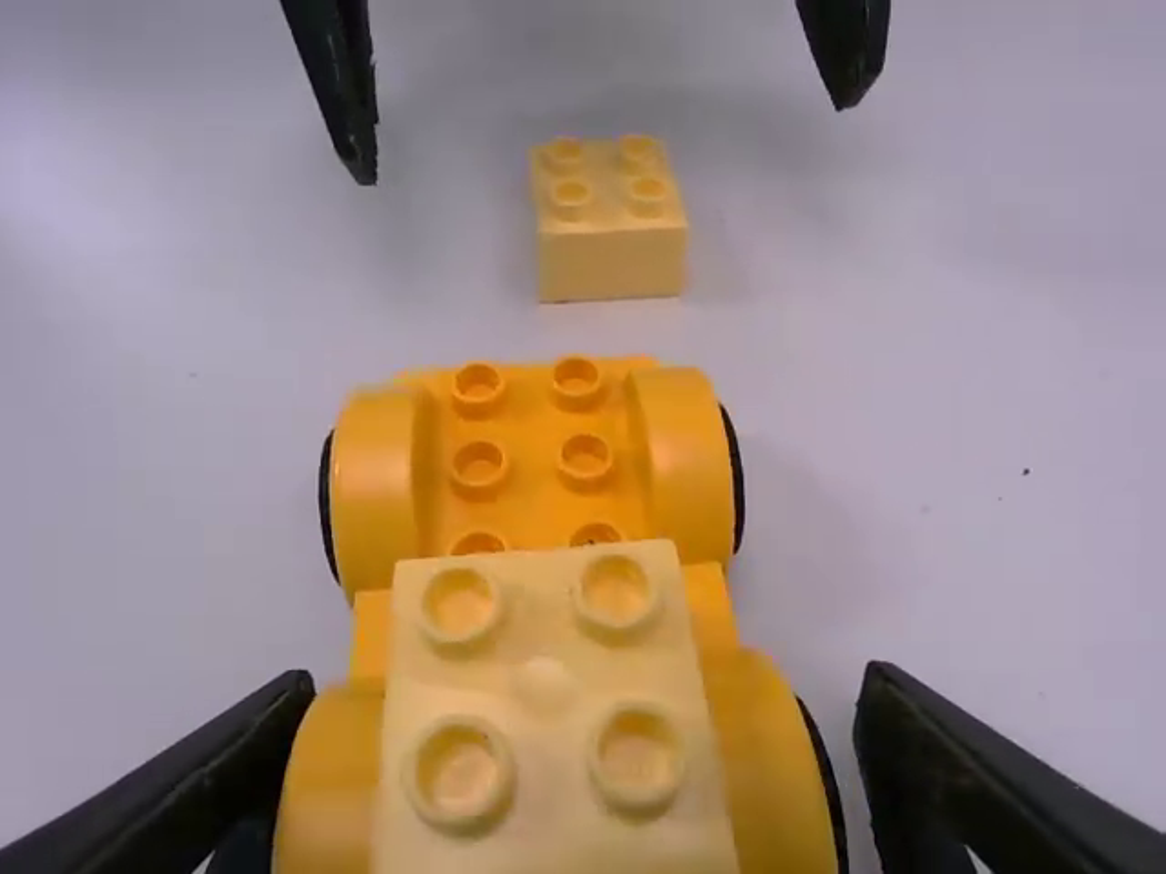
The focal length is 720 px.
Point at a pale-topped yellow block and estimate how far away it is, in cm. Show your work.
Location: (552, 741)
Edges: (385, 707), (707, 707)
Span in the image = 707 - 385 = 322 px
Physical span: about 3.0 cm
Distance = focal length * physical span / span in the image = 720 * 3.0 / 322 = 6.7 cm
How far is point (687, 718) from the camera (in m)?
0.066
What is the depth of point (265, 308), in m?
0.163
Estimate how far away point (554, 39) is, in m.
0.250
